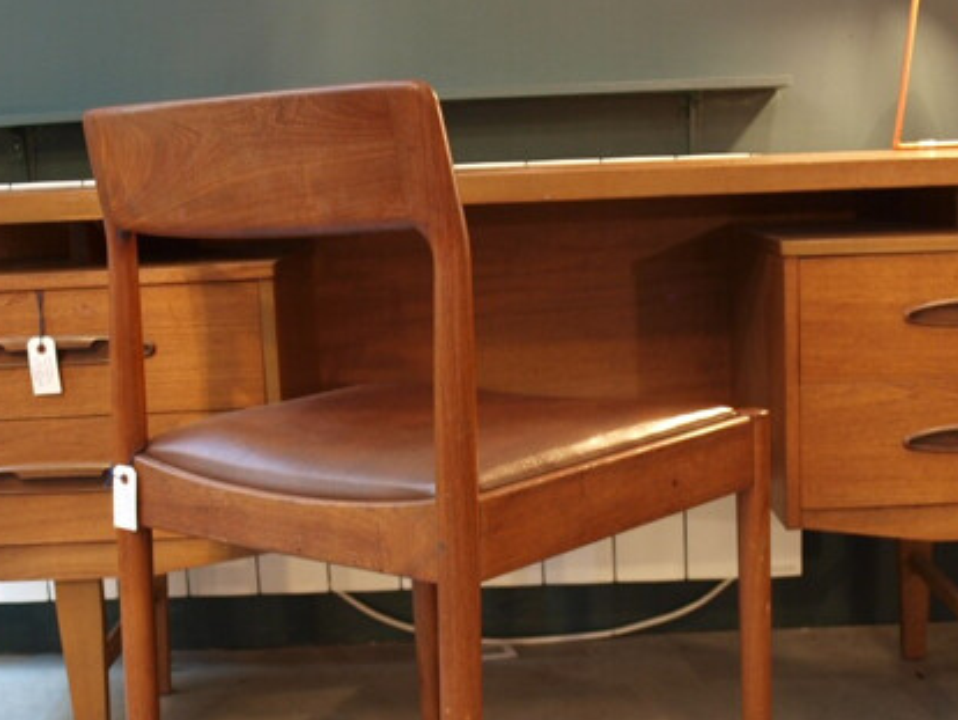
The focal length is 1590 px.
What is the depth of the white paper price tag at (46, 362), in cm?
164.9
